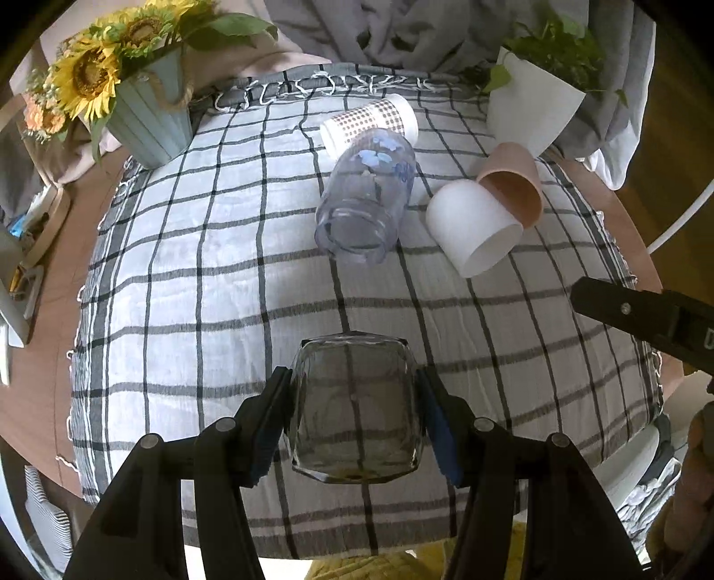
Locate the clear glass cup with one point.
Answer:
(354, 412)

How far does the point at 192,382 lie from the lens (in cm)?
17.7

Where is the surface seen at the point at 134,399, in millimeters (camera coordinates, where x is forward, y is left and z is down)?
(170, 188, 82)

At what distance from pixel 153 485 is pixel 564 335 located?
0.870 ft

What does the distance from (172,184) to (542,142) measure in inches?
17.89

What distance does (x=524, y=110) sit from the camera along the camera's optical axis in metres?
0.21

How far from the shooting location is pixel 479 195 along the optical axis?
0.559ft

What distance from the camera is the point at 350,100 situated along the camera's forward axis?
319 mm

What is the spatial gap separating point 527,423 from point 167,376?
279 millimetres

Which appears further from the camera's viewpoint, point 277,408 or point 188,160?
point 188,160

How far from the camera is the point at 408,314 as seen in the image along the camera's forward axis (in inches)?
7.68

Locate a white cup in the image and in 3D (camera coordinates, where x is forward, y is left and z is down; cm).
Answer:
(472, 227), at (16.5, -7.9, -5.0)

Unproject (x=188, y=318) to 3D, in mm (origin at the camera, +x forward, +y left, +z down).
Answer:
(197, 135, 12)

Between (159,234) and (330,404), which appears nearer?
(330,404)

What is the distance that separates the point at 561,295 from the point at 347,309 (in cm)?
18.5

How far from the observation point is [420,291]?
202 millimetres

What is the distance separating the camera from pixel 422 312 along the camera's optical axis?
195 millimetres

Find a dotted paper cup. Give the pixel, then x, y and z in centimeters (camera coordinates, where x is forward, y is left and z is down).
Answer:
[370,122], at (22.7, -1.7, -17.7)

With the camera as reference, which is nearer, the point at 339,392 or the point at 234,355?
the point at 339,392

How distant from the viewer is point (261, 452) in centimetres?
7.4

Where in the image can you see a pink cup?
(512, 185)

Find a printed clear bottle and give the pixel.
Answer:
[364, 200]

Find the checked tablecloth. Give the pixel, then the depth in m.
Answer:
(201, 267), 0.215 m
